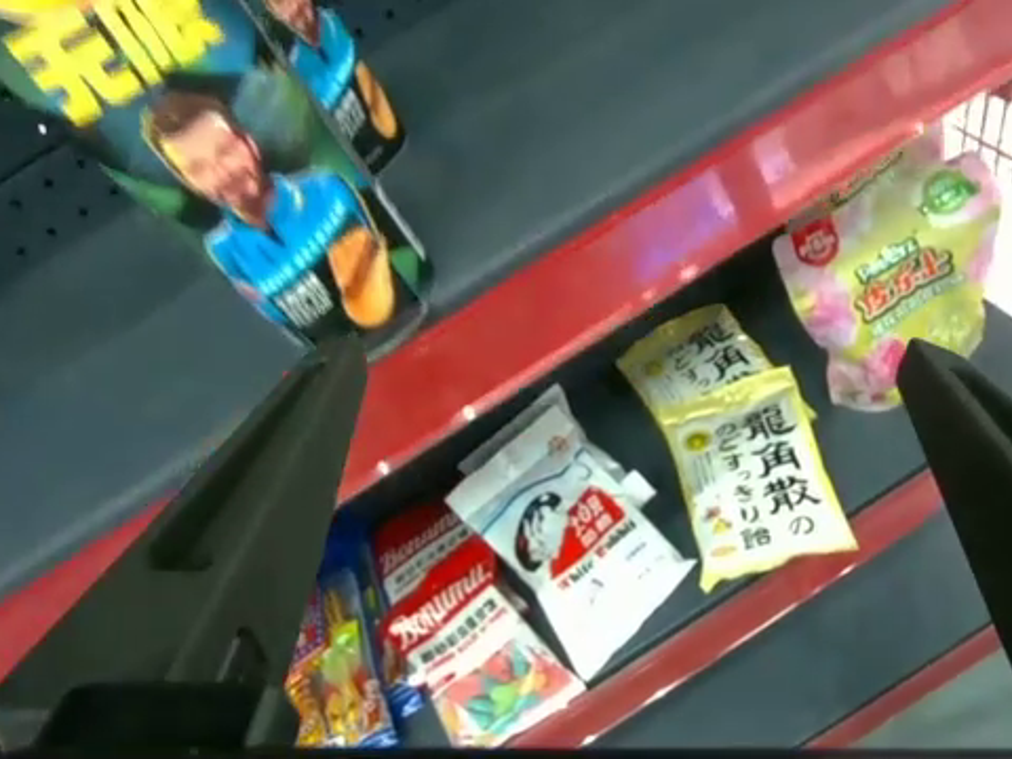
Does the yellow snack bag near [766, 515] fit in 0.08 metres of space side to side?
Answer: No.
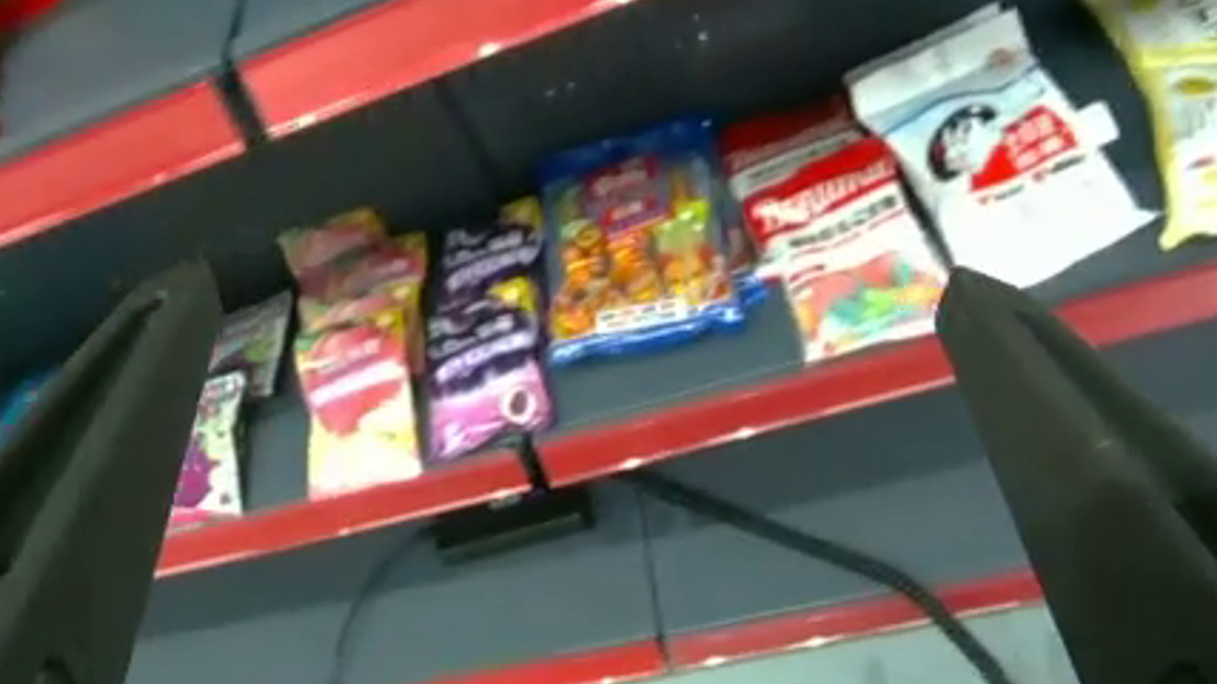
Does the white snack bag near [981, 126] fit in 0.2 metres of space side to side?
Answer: Yes.
